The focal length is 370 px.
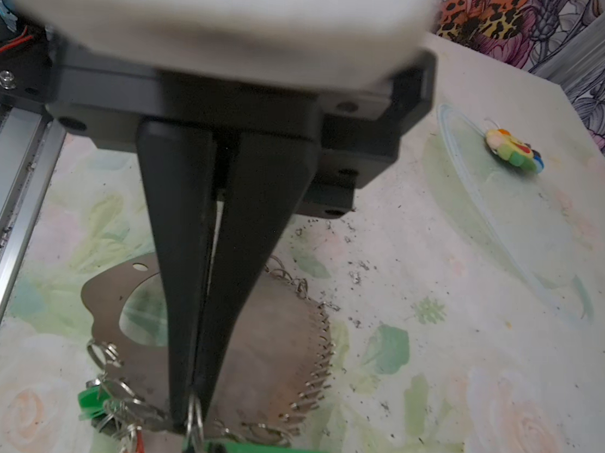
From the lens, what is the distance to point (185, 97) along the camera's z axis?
0.088 meters

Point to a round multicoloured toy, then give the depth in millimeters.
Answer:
(515, 149), 515 millimeters

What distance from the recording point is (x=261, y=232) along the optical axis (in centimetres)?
9.4

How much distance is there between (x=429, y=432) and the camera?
274 millimetres

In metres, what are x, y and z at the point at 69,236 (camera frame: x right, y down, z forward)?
(-0.151, 0.006, 0.209)

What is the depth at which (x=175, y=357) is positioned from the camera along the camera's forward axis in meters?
0.095

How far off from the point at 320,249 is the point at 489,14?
1.906 ft

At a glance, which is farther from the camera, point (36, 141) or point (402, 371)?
point (402, 371)

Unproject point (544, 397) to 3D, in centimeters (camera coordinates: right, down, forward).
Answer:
(18.8, 13.2, 34.9)

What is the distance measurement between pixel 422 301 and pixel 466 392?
6.9 cm

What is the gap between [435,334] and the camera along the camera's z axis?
32.5cm

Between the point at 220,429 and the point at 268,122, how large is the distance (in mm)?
89

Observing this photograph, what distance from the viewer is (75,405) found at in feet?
0.545

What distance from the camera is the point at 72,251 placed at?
0.675 feet

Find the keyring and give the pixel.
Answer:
(196,432)

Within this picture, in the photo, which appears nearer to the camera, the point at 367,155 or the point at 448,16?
the point at 367,155

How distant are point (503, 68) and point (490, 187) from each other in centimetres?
30.2

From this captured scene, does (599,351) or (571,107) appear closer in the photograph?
(599,351)

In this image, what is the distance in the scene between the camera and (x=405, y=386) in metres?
0.284
